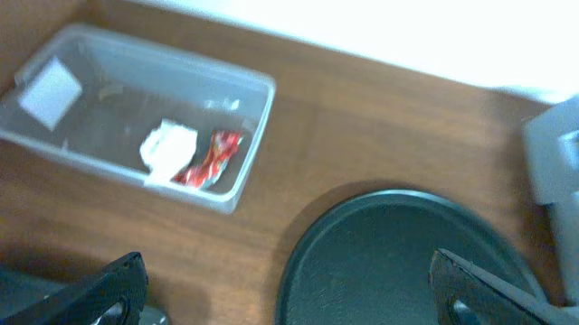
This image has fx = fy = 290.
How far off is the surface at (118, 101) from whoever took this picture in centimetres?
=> The surface at (118, 101) appears at a camera distance of 48.0 cm.
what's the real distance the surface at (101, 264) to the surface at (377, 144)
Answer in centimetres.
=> The segment joining the surface at (101, 264) and the surface at (377, 144) has a length of 43.4 cm.
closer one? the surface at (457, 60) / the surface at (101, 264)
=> Between the surface at (457, 60) and the surface at (101, 264), the one that comes first in depth is the surface at (101, 264).
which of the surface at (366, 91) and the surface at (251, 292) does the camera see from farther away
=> Of the surface at (366, 91) and the surface at (251, 292), the more distant from the viewpoint is the surface at (366, 91).
